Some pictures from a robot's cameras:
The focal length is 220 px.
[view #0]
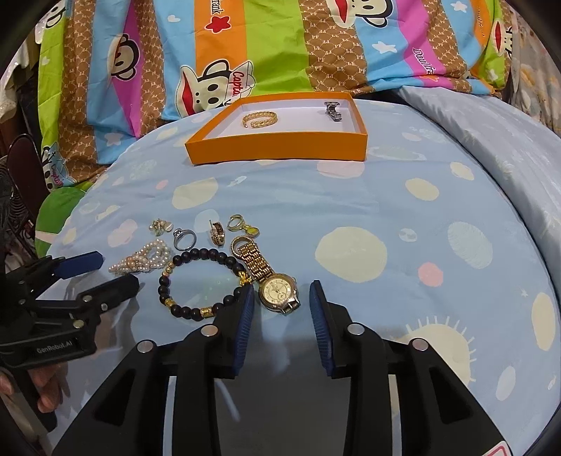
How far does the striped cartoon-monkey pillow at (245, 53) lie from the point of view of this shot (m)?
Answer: 0.385 meters
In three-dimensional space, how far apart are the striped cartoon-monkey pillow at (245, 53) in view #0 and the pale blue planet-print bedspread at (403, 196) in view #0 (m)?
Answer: 0.506 meters
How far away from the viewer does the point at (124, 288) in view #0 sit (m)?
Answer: 0.118 meters
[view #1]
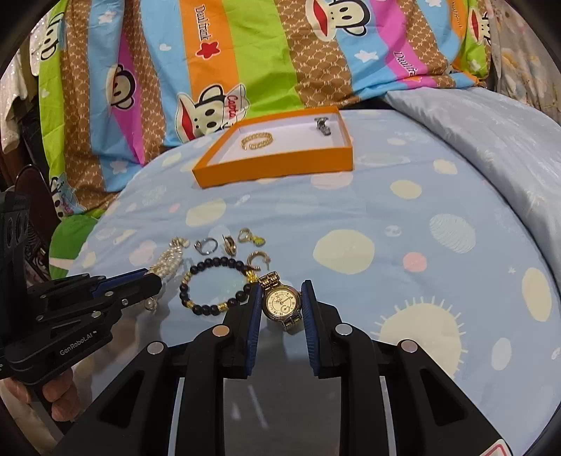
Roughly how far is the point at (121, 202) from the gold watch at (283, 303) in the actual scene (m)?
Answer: 0.419 meters
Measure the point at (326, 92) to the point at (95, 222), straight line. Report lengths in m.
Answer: 0.732 meters
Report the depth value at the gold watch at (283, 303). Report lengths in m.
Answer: 0.116 meters
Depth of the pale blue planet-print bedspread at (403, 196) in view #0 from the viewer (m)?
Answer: 0.167 meters
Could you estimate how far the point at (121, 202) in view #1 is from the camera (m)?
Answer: 0.352 meters
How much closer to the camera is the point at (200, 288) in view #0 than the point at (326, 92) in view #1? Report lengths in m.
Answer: 0.306 meters
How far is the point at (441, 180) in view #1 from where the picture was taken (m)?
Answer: 0.196 meters
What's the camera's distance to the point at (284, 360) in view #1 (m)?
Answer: 0.120 meters
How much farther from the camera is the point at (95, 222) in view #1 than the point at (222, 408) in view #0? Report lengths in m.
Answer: 0.377 meters
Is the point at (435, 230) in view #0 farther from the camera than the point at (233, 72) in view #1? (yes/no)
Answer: no
